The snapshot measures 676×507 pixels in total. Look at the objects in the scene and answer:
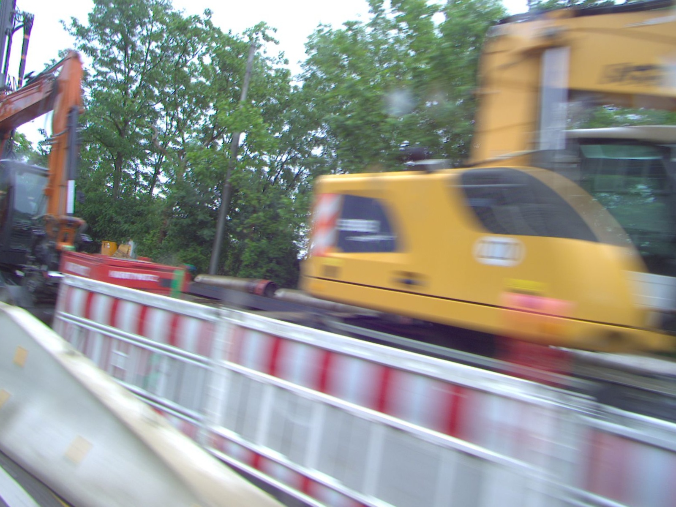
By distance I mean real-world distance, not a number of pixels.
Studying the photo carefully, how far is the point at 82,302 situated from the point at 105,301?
369mm

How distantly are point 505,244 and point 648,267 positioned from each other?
1.67 m

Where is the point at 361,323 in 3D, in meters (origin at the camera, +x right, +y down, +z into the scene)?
(0.26, 0.73, 4.54)

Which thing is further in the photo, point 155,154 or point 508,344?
point 155,154

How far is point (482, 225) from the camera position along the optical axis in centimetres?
305

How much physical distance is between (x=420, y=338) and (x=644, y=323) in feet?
5.86

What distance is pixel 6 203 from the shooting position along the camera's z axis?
7952 mm

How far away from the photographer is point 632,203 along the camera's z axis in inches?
148

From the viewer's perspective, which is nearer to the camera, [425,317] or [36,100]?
[425,317]

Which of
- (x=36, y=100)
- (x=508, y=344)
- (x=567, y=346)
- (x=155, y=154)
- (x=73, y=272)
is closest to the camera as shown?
(x=567, y=346)

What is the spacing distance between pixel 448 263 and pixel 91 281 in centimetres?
347

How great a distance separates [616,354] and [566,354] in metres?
0.53

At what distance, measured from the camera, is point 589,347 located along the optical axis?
8.25ft

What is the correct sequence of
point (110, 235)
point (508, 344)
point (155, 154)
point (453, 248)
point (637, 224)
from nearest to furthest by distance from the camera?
point (453, 248) → point (508, 344) → point (637, 224) → point (110, 235) → point (155, 154)

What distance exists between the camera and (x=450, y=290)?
2982mm

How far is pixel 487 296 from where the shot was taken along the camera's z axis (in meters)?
2.83

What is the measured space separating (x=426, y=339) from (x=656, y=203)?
223 centimetres

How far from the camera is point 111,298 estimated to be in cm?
367

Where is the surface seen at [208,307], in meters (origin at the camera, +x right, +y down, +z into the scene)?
(-3.44, 1.39, 10.97)

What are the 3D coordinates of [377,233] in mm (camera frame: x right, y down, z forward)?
(325, -156, 3420)

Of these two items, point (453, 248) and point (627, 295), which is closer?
point (627, 295)

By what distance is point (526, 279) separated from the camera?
2.71m

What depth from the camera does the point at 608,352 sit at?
105 inches
